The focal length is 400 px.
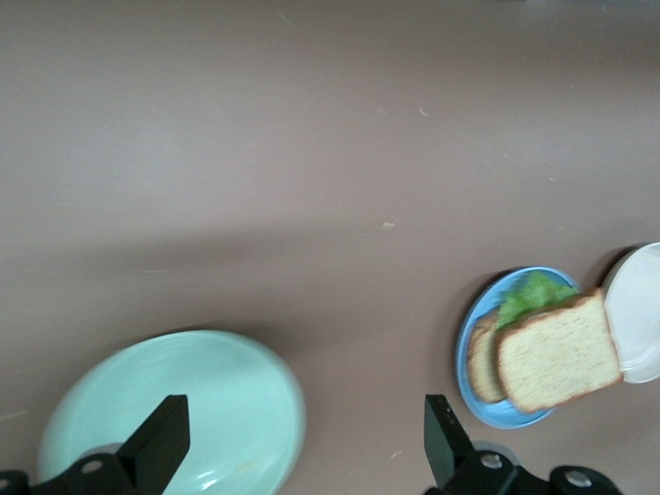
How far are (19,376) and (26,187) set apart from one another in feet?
0.45

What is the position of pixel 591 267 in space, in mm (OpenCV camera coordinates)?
(333, 20, 512)

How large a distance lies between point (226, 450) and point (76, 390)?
0.431 ft

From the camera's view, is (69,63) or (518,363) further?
(518,363)

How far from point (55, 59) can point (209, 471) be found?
1.125 ft

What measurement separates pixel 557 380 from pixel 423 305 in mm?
178

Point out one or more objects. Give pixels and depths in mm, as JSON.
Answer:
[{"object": "blue plate", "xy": [464, 356], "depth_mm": 434}, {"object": "sandwich", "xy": [557, 356], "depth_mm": 437}]

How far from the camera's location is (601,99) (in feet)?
1.56

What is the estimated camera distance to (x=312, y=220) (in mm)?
360

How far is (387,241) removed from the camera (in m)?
0.39

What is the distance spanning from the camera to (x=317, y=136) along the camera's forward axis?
13.78 inches

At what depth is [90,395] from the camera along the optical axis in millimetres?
300

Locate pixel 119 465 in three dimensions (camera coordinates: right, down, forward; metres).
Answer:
(-0.057, 0.057, 0.105)

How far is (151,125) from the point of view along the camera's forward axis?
0.983 ft

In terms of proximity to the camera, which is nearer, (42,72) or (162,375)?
(42,72)

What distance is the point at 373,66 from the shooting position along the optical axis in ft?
1.18

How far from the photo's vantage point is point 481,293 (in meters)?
0.45

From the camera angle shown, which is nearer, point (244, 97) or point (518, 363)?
point (244, 97)
